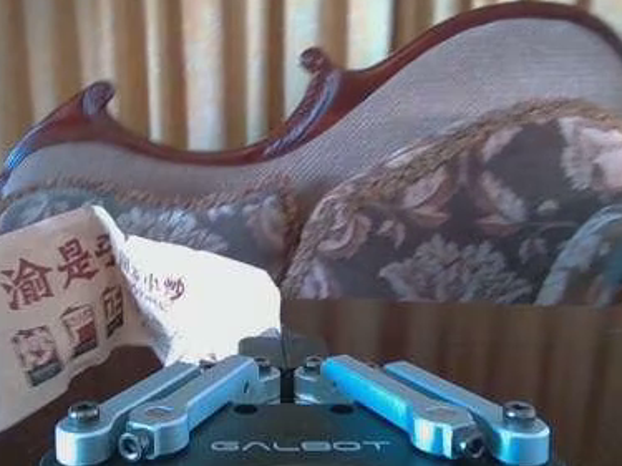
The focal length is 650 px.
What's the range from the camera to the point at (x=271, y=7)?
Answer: That's 209.5 cm.
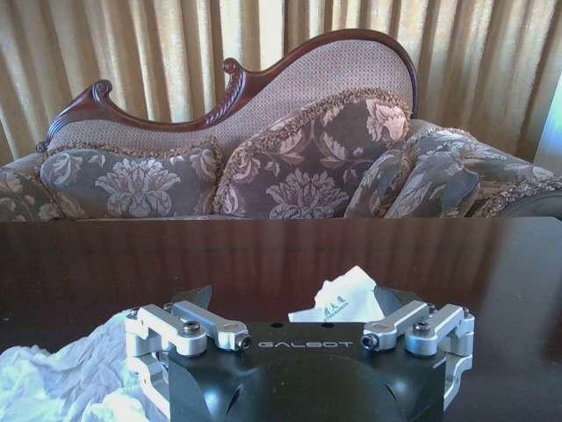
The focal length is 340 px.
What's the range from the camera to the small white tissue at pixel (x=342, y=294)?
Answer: That's 24.6 cm.
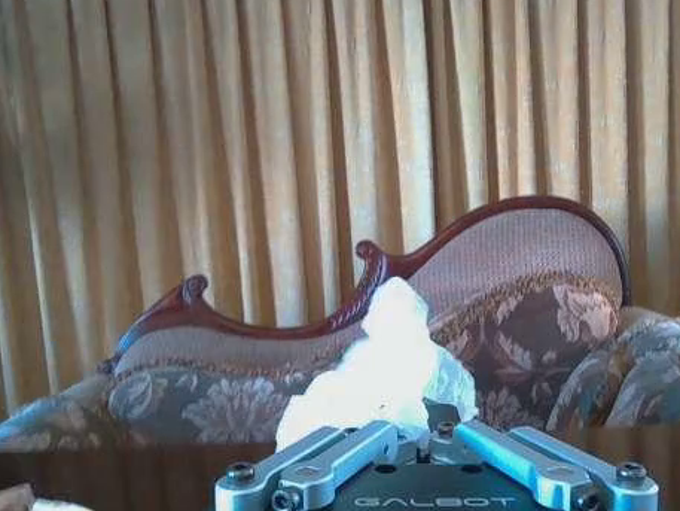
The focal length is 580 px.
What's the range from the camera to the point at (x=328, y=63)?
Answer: That's 234.8 cm.
